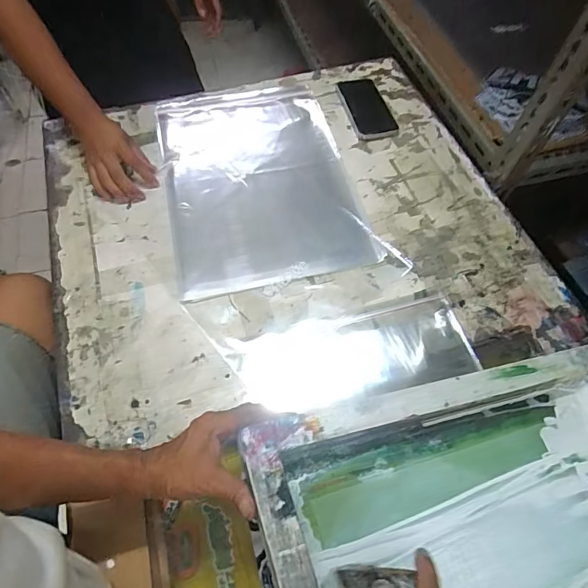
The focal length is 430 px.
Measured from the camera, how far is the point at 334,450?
445 mm

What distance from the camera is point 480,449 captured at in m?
0.475

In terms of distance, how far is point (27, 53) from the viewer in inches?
26.93

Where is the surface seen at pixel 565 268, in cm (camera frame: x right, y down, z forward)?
(54.1, -5.1, 86.4)

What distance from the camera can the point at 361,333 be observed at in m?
0.594

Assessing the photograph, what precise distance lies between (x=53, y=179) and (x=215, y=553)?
0.615 meters

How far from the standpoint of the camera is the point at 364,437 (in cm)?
45.6

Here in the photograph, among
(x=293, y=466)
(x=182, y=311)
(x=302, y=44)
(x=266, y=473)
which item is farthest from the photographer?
(x=302, y=44)

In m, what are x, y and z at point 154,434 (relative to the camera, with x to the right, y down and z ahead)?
(-0.166, 0.167, 0.516)

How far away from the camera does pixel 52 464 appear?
1.228 feet

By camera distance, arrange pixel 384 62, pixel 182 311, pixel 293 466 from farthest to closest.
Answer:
pixel 384 62
pixel 182 311
pixel 293 466

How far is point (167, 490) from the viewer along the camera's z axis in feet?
1.299

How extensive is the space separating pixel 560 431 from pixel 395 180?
1.463 ft

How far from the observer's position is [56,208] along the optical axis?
68.6 cm

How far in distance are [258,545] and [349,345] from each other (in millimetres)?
260

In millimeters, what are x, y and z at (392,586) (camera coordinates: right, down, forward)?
(71, 211, 313)

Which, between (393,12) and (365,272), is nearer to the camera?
(365,272)

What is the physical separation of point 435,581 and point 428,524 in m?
0.115

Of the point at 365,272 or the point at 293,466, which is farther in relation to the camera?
the point at 365,272

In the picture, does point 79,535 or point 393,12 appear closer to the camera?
point 79,535

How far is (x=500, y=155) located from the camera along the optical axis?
2.383 feet

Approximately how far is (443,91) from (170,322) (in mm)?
683

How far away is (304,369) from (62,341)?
321mm
